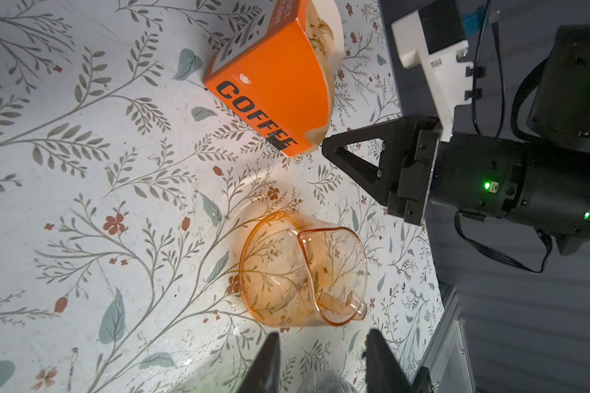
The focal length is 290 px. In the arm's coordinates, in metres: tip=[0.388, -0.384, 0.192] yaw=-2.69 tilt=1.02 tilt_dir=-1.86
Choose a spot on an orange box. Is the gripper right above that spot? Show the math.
Orange box: at (267, 77)
Where the gripper would land: (142, 295)
Offset right in the picture ~ 0.046 m
Offset up in the picture ~ 0.152 m
Picture right, in the arm's axes = (cos(yaw), sin(yaw)) = (cos(-2.69), sin(-2.69)) = (-0.900, -0.436)
Picture up, in the arm's axes = (-sin(yaw), cos(yaw)) = (0.436, -0.900)
Move = offset right * picture right + offset up * picture up = 0.046 * (-0.900, -0.436) + 0.152 * (0.436, -0.900) = (0.025, -0.157) m
New position = tip + move = (0.388, -0.384) + (0.025, -0.157) = (0.413, -0.541) m
Length of the move = sqrt(0.025**2 + (-0.157)**2) = 0.159 m
Lined up (within 0.02 m)? 0.159 >= 0.02, so no
